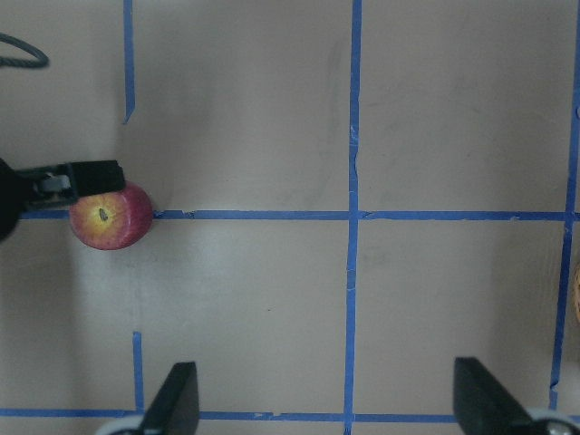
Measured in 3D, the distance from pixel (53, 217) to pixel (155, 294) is 14 cm.
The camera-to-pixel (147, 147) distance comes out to 46 cm.
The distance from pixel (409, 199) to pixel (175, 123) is 27 cm.
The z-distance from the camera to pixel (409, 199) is 46 cm.
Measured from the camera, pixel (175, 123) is 46 cm away.
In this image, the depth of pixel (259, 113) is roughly 46 cm.
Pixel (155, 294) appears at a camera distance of 48 cm.
